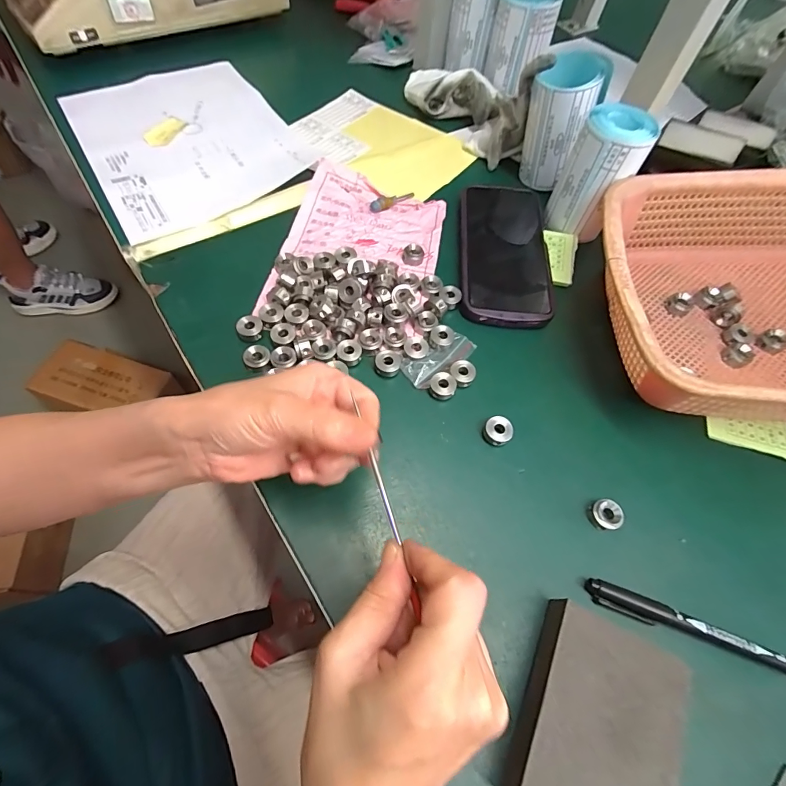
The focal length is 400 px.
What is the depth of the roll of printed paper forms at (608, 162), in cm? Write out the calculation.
Endpoints: (633, 107), (566, 233)
Physical size ≈ 13.1 cm
Apparent size = √((633 − 566)² + (233 − 107)²) = 143 px
Depth = focal length × physical size ÷ apparent size = 400 × 13.1 ÷ 143 = 36.6 cm
